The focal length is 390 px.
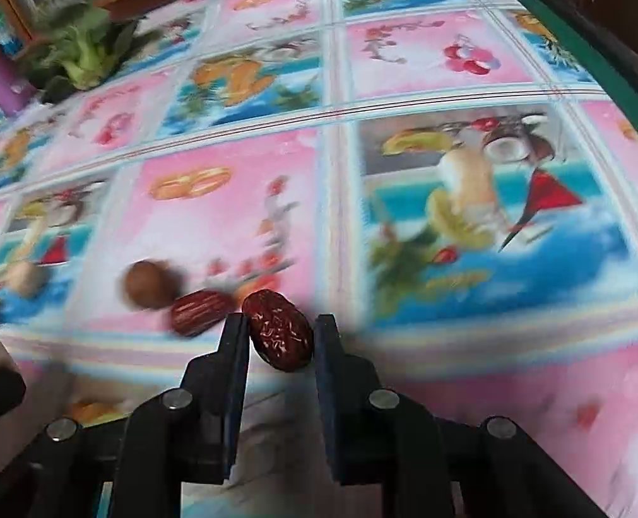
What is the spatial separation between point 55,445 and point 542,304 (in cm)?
15.9

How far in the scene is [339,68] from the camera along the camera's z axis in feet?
0.836

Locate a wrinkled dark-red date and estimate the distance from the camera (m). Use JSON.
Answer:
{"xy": [279, 331], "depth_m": 0.121}

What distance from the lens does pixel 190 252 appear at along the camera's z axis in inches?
7.36

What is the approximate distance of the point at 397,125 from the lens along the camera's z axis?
0.206m

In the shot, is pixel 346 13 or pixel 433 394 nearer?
pixel 433 394

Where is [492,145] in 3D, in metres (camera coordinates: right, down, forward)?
(0.092, -0.057, 0.183)

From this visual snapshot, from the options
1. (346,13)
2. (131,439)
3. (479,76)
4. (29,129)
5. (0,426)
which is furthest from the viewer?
(29,129)

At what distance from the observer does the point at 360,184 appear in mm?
188

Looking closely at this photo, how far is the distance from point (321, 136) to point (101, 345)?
0.163 meters

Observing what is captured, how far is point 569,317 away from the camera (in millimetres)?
127

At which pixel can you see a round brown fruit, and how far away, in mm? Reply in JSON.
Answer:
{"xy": [153, 282], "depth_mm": 159}

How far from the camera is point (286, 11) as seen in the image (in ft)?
1.132

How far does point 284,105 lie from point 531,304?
0.624ft

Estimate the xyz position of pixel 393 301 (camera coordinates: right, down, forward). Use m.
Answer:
(0.029, 0.017, 0.150)

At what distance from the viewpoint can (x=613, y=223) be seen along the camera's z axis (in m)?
0.141

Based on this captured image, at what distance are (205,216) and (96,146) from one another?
0.531 feet

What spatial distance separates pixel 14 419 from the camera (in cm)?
14.7

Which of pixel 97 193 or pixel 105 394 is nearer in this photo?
pixel 105 394
